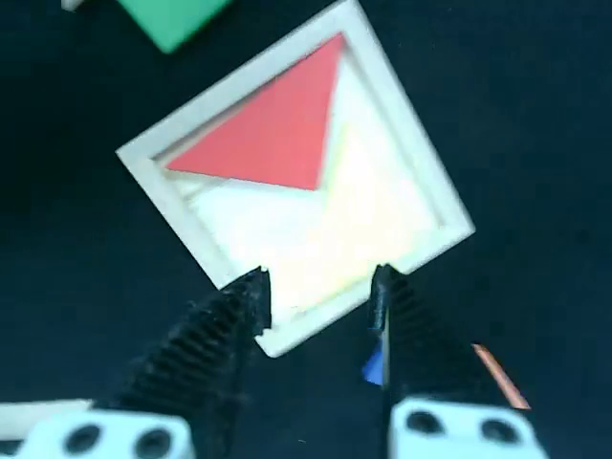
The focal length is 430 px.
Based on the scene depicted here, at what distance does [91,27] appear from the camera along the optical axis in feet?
0.59

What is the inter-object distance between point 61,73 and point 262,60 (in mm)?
84

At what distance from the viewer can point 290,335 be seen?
22.7cm

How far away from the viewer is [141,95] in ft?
0.62

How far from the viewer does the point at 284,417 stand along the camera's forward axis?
9.44 inches

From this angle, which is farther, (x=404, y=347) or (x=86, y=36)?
(x=86, y=36)

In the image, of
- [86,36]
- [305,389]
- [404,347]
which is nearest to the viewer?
[404,347]

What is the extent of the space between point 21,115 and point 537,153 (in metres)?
0.24

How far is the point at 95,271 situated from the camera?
0.20 meters

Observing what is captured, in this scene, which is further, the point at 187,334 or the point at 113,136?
the point at 113,136

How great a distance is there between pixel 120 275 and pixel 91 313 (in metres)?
0.02

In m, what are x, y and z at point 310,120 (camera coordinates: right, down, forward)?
(0.004, -0.047, 0.200)

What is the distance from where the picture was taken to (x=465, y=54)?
0.20m

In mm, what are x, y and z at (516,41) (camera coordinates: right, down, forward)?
(102, -86, 207)

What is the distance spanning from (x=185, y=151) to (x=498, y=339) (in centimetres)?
19.6

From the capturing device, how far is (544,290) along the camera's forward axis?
0.24 metres

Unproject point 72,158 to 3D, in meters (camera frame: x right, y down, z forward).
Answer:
(-0.100, -0.028, 0.190)

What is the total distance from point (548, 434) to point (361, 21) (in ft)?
0.86

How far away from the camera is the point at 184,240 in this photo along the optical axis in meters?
0.20

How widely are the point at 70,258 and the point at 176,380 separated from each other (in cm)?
14.0

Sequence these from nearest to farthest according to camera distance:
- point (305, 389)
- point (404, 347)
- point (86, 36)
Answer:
point (404, 347)
point (86, 36)
point (305, 389)

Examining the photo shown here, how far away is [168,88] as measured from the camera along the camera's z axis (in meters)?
0.19

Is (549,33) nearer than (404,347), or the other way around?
(404,347)
